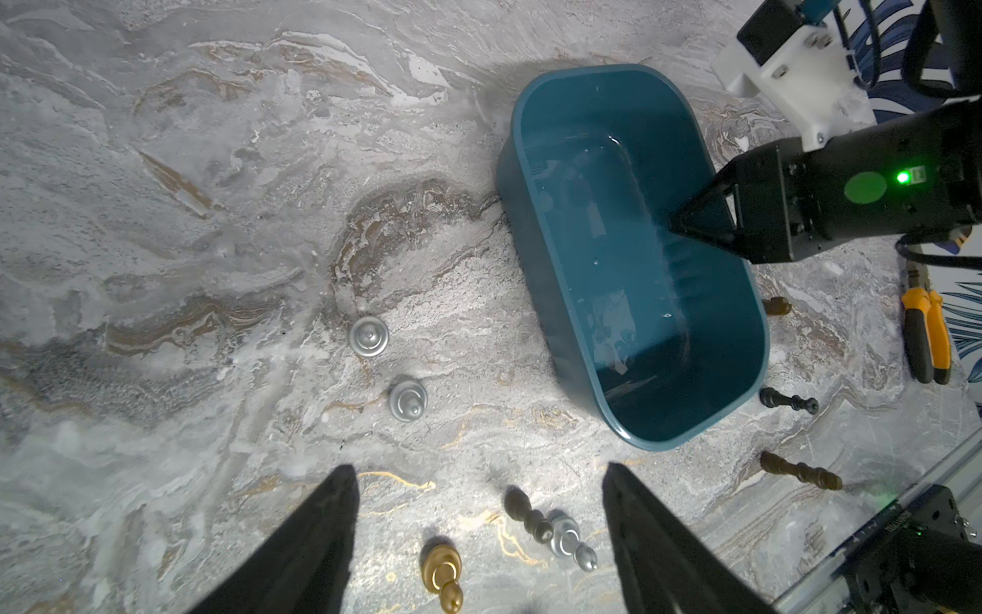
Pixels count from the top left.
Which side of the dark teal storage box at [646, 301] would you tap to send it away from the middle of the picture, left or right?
left
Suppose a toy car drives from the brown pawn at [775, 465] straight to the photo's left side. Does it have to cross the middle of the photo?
yes
